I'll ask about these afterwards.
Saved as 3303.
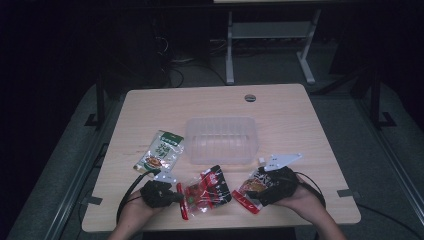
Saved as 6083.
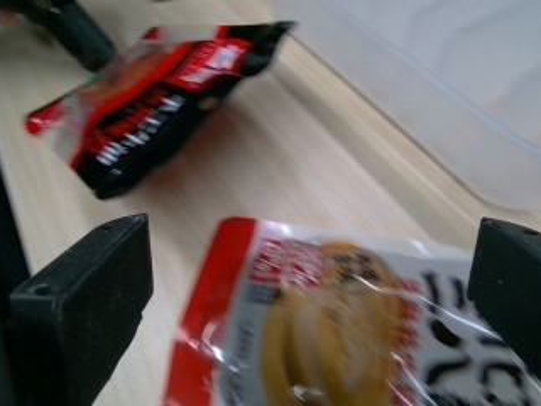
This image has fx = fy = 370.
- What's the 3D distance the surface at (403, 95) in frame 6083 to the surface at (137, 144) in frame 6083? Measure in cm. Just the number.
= 12.1
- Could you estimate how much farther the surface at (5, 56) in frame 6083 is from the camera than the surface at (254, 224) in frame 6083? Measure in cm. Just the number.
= 11.2
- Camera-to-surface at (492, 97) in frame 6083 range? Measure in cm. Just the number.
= 20.1
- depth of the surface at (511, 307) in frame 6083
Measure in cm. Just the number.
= 7.9
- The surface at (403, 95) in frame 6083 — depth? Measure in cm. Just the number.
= 17.0
